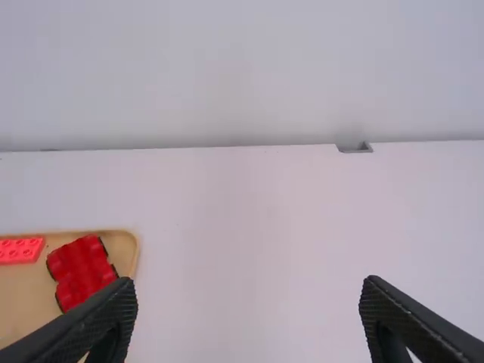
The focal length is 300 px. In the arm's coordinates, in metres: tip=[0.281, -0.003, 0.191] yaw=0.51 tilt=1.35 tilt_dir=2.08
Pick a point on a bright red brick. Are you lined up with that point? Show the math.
Bright red brick: pixel (22, 250)
Where the gripper would land if lowered straight down: below the image
Error right in the image ≈ -0.280 m
Error up in the image ≈ 0.179 m
Image right, in the arm's axes = (cos(yaw), sin(yaw)) = (cos(0.51), sin(0.51)) = (0.873, 0.488)
Image up, in the arm's axes = (-sin(yaw), cos(yaw)) = (-0.488, 0.873)
Move = error right × image right + error up × image up = -0.280 × (0.873, 0.488) + 0.179 × (-0.488, 0.873) = (-0.332, 0.020) m
Target = tip + move = (0.281, -0.003) + (-0.332, 0.020) = (-0.051, 0.017) m
Distance to move = √((-0.332)² + 0.020²) = 0.333 m
Lined up (within 0.02 m)? 0.333 ≥ 0.02, so no
